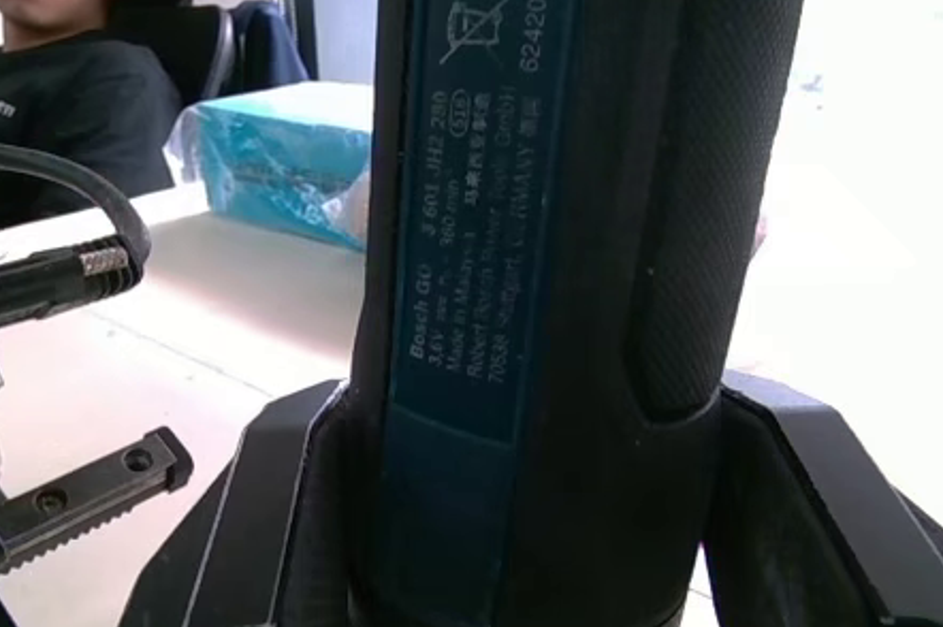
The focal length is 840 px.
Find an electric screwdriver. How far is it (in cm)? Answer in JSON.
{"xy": [592, 11], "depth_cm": 5.9}
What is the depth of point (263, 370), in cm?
43.7
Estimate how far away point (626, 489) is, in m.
0.07
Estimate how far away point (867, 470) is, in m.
0.07
